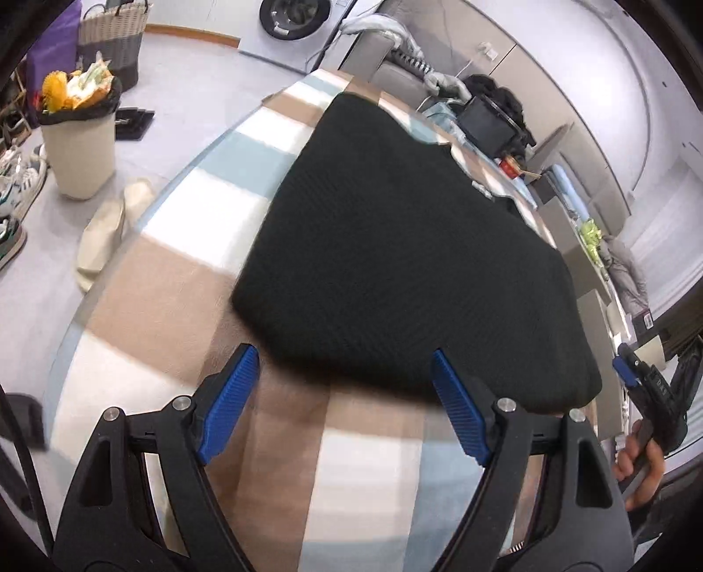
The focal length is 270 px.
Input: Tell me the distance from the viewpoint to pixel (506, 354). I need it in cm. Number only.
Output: 18.4
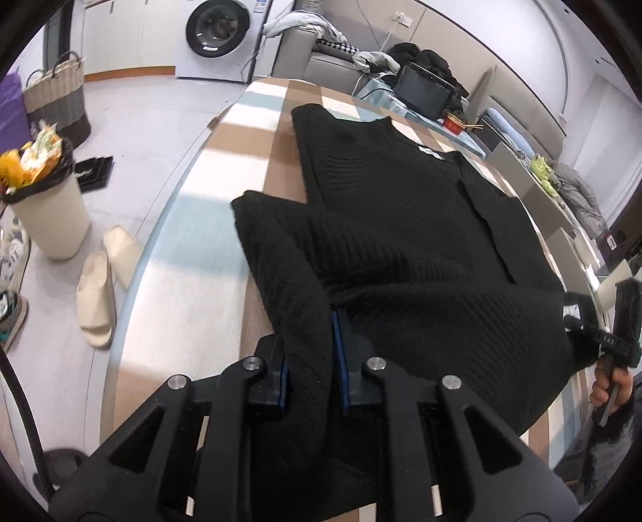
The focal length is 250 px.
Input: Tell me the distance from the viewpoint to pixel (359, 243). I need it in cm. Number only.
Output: 17.2
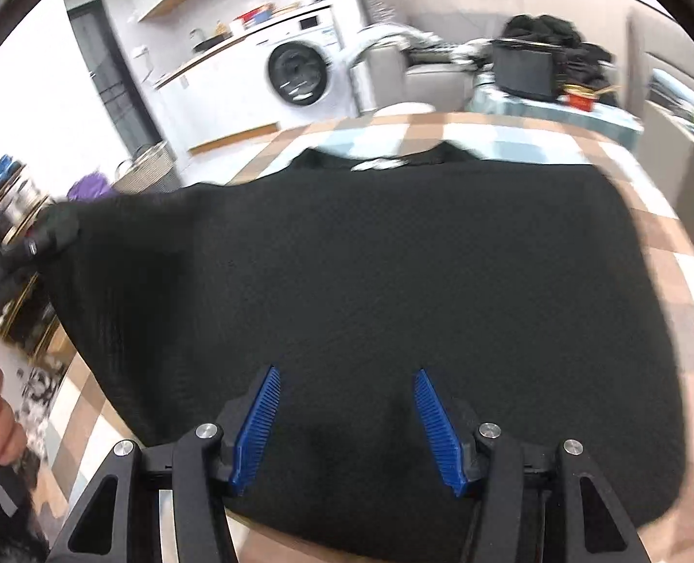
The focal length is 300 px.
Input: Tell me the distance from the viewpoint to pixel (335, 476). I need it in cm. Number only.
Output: 13.5
